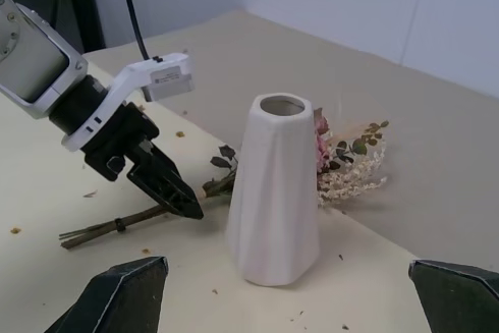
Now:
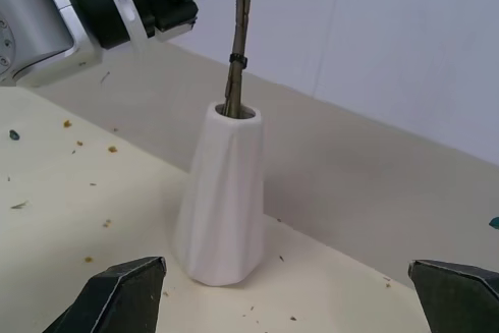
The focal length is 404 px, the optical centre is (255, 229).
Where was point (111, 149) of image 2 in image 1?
[179, 133]
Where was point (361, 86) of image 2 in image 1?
[458, 51]
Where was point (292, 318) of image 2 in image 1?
[344, 326]
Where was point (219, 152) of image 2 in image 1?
[263, 151]
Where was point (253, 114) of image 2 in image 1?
[302, 107]
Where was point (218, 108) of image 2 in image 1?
[263, 103]
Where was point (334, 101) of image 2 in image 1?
[426, 70]
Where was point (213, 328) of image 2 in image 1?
[258, 332]
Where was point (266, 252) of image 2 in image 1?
[325, 249]
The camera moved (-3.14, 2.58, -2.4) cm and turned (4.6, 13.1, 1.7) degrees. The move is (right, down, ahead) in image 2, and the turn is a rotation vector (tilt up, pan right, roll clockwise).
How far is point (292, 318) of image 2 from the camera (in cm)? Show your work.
In image 1: (344, 326)
Lens distortion: small
Corrected for the turn = (344, 326) rotated by (-4.6, -13.1, -1.7) degrees = (254, 357)
Parallax in y = 357 - 318 = 39 px
Pixels from centre = 357 - 229 = 128 px
Depth = (focal length · move down - pixels from centre · move ahead) / parallax = (404 · 2.58 - 128 · (-2.4)) / 39 = (1042.32 - (-307.2)) / 39 = 1349.52 / 39 = 34.6 cm
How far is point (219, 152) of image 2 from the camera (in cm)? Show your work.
In image 1: (263, 151)
Lens distortion: small
Corrected for the turn = (263, 151) rotated by (-4.6, -13.1, -1.7) degrees = (168, 184)
Parallax in x = 168 - 219 = -51 px
Pixels from centre = 168 - 255 = -87 px
Depth = (focal length · move right - pixels from centre · move ahead) / parallax = (404 · (-3.14) - (-87) · (-2.4)) / (-51) = (-1268.56 - 208.8) / (-51) = -1477.36 / (-51) = 29.0 cm
